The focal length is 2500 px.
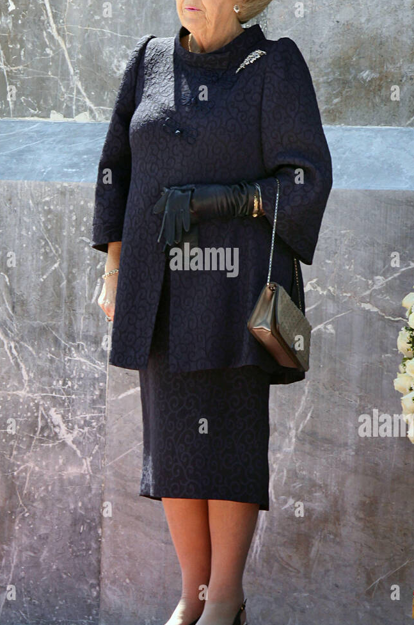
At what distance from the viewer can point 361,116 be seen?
9619 millimetres

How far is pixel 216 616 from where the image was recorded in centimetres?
671

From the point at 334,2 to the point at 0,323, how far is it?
1.79 meters

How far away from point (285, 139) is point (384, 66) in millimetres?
2636

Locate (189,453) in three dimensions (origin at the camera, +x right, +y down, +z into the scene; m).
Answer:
(-0.05, 0.39, 6.95)

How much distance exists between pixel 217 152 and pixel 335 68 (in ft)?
8.59

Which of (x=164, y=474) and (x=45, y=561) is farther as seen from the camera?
(x=45, y=561)

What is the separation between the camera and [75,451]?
30.2 ft

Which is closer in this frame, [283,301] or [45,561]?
[283,301]

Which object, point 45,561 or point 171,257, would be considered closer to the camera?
point 171,257

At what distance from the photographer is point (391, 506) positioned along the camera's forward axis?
29.4ft

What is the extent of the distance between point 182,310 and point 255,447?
44 centimetres

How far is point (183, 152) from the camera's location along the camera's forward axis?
709cm

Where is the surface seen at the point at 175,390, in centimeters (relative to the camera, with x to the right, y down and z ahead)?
(-9, 22, 704)

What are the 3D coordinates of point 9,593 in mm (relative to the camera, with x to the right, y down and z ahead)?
(-720, 1021, 9126)

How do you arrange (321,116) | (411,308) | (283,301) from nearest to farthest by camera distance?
(283,301) < (411,308) < (321,116)

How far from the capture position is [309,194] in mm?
6959

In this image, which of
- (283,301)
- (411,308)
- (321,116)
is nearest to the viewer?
(283,301)

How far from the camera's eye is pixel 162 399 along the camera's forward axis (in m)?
7.08

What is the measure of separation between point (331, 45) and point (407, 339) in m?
1.95

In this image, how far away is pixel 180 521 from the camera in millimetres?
7080

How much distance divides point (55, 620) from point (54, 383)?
34.1 inches

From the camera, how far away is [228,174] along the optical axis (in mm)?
7087
